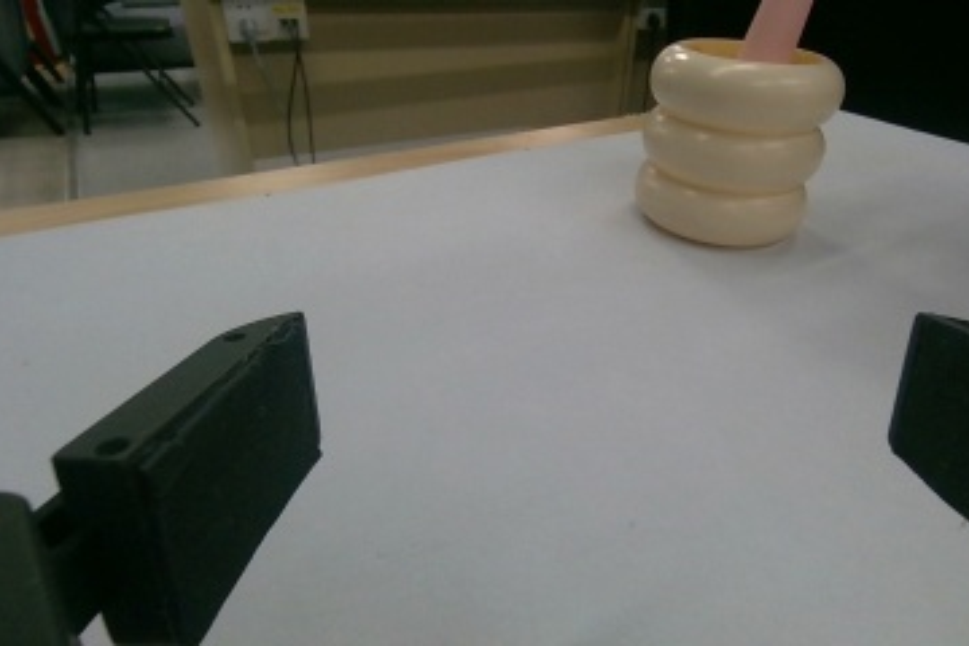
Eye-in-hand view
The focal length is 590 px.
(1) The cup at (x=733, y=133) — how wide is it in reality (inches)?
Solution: 3.8
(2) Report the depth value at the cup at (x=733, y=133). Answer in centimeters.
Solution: 30.4
